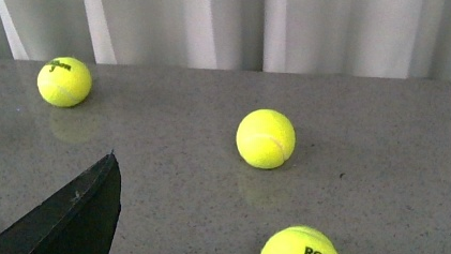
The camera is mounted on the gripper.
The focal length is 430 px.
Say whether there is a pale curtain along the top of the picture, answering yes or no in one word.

Yes

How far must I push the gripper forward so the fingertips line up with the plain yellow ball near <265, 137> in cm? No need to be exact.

29

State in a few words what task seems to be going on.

Picking up tennis balls

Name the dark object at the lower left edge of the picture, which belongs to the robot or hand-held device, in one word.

Gripper

